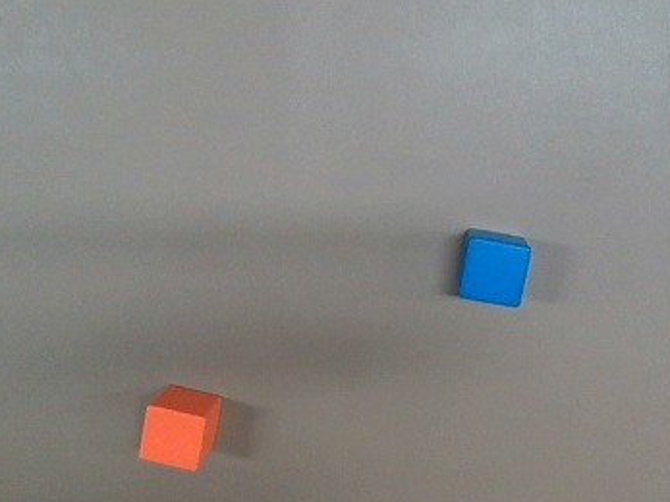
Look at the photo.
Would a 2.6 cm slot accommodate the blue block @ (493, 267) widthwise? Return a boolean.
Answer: false
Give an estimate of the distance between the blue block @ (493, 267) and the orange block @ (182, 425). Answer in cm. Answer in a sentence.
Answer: The blue block @ (493, 267) and the orange block @ (182, 425) are 28.7 cm apart.
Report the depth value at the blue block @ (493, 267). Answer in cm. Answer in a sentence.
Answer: The blue block @ (493, 267) sits 58.7 cm from the camera.
